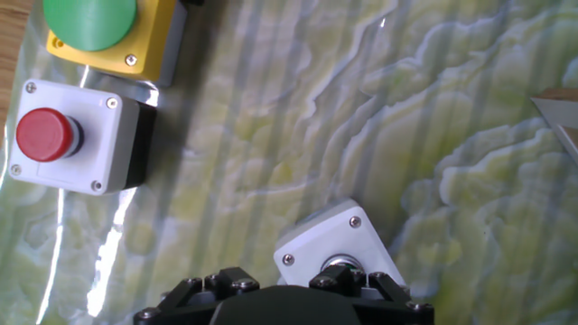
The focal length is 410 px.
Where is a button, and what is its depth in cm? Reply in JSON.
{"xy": [45, 132], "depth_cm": 26.0}
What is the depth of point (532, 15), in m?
0.339
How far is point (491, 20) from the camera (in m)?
0.340
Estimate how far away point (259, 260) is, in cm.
34.9
